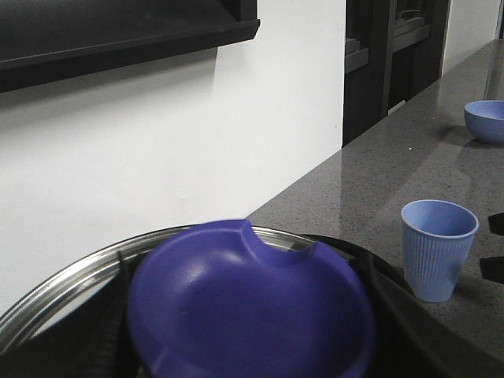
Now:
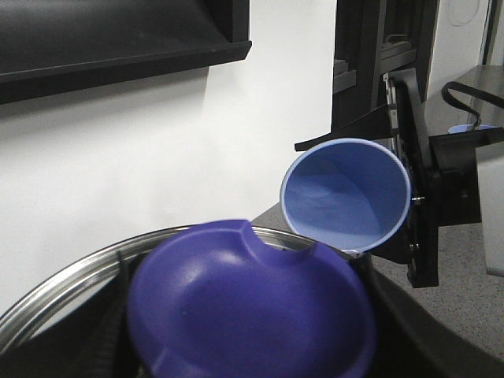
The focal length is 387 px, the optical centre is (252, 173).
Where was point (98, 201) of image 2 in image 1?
[110, 188]
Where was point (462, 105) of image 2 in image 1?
moved
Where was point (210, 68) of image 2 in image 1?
[219, 49]
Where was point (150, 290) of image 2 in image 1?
on the gripper
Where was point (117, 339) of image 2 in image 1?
on the gripper
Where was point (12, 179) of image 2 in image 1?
[24, 167]
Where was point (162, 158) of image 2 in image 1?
[173, 143]
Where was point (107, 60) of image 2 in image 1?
[113, 42]
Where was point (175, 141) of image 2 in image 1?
[185, 125]
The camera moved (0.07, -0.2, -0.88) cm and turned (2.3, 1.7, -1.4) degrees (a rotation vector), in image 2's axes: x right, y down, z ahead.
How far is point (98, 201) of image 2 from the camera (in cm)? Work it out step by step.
Match in image 1: (110, 188)
Lens distortion: small
With the camera's turn undone = (110, 188) rotated by (-2.3, -1.7, 1.4) degrees = (96, 200)
Disparity in x = 96 - 98 = -2 px, too small to triangulate
Depth ≈ 45.5 cm
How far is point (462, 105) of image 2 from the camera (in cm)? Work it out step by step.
Match in image 1: it moved, so can't triangulate
Depth ≈ 29.2 cm
